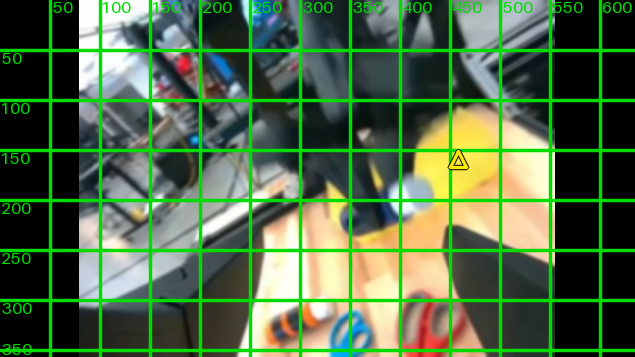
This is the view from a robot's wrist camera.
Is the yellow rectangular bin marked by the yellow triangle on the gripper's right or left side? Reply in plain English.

The yellow rectangular bin marked by the yellow triangle lies to the gripper's right.

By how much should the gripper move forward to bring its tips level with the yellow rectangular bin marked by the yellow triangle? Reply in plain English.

Along the gripper's pointing direction, the yellow rectangular bin marked by the yellow triangle lies ahead of the fingertips by 325 mm.

